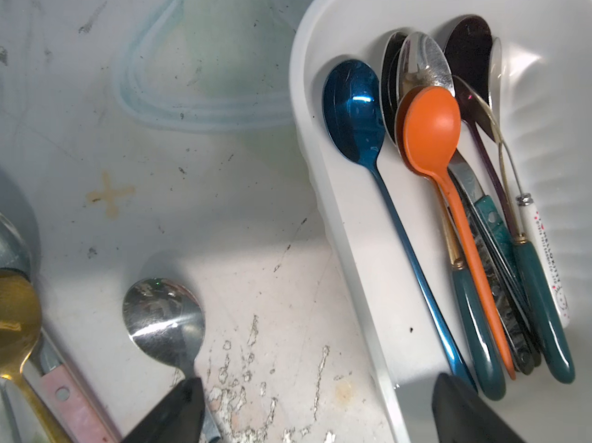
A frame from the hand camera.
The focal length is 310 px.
Which way in the image should the silver spoon @ (164, 318) be dragged so it ends up nearer the orange spoon @ (427, 137), left or right? Answer in JSON.

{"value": "right"}

If the arm must stay on the far side of the orange spoon @ (427, 137) from the green handle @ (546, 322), which side of the orange spoon @ (427, 137) should it be on, right or left? Answer in JSON.

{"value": "left"}

Suppose the green handle stays put and the silver spoon @ (164, 318) gets nudged away from it. Seen from the camera, does the silver spoon @ (164, 318) slide left or right? Answer in JSON.

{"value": "left"}

Going from the bottom of the image toward the top, which do you get to later: the silver spoon @ (164, 318) or the orange spoon @ (427, 137)? Answer in JSON.

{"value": "the orange spoon"}

